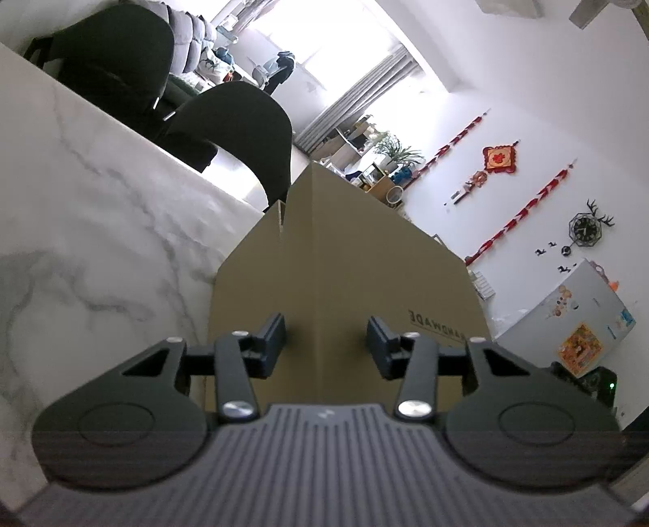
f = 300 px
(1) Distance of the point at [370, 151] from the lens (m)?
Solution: 3.952 meters
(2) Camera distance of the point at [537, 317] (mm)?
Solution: 1256 millimeters
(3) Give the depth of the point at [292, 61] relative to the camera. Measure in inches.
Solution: 137.0 inches
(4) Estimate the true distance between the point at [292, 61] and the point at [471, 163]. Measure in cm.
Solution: 267.9 centimeters
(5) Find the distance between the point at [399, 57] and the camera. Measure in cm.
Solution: 407.0 centimeters
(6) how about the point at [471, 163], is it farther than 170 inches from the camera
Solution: nope
